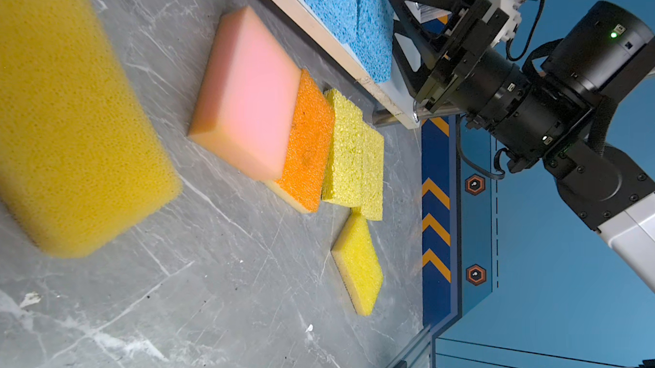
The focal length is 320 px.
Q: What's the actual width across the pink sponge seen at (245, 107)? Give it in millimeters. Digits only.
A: 76
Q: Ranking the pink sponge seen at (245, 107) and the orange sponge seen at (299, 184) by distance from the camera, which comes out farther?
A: orange sponge
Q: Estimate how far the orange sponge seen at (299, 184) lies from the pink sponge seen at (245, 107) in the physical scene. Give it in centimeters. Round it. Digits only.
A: 9
